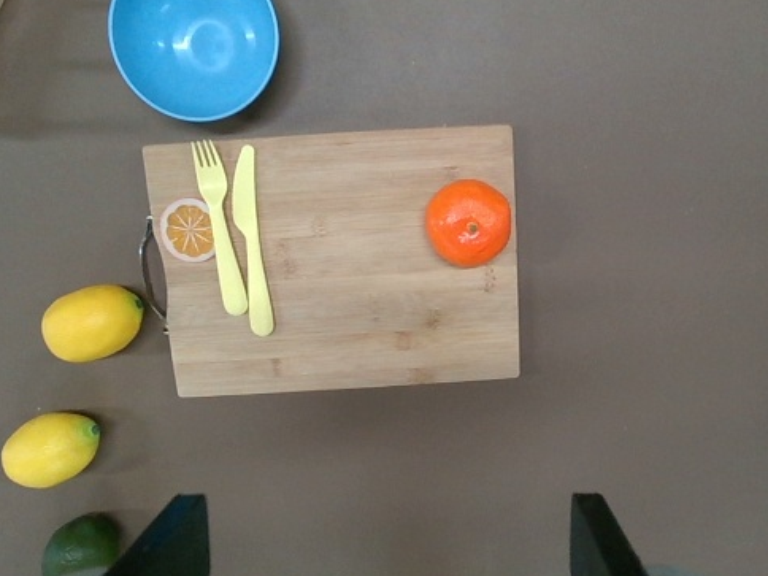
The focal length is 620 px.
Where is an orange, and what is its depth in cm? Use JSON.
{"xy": [468, 211], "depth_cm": 50.4}
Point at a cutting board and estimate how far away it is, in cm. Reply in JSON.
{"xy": [373, 311], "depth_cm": 57.2}
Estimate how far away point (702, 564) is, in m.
0.647
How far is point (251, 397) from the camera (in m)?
0.597
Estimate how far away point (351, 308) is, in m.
0.571
